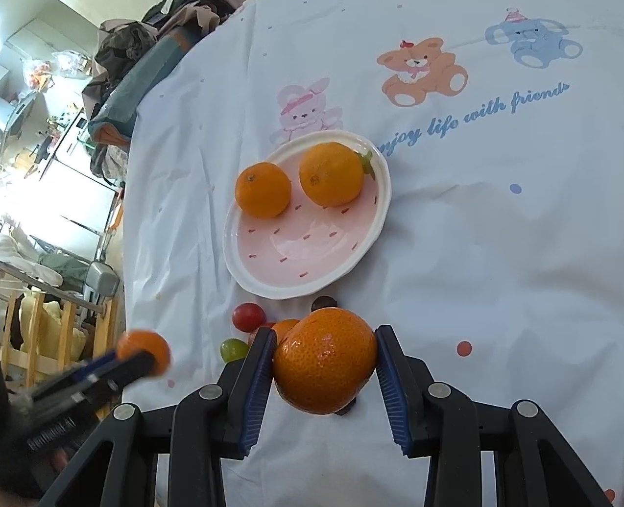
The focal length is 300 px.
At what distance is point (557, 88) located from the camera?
0.191 m

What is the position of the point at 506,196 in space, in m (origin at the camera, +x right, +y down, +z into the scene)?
(0.154, -0.046, 0.200)

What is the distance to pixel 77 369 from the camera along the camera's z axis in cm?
16.7

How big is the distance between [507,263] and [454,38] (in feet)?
0.998

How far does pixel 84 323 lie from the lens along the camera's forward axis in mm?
1664

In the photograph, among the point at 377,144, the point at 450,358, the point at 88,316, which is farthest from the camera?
the point at 88,316

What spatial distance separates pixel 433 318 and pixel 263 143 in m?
0.324

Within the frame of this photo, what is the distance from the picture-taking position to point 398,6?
14.49 inches

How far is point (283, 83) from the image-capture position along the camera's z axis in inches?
17.16

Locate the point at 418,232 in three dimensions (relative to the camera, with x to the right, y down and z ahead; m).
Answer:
(0.087, -0.018, 0.238)

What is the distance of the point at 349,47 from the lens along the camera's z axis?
386 mm

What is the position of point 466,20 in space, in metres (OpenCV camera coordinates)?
(0.208, -0.325, 0.283)

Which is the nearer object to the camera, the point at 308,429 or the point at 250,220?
the point at 308,429

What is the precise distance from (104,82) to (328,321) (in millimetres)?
1093

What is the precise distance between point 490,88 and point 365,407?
1.066 ft

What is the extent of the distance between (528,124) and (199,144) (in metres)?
0.494

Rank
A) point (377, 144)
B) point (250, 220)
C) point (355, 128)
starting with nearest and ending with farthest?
point (377, 144) < point (355, 128) < point (250, 220)

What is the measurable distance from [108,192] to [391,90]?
2832 mm

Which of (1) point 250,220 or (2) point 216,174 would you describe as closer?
(1) point 250,220

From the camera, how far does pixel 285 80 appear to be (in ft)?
1.427

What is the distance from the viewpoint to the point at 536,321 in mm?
158

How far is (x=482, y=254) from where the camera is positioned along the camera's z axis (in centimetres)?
20.1

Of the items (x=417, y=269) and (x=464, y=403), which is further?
(x=417, y=269)
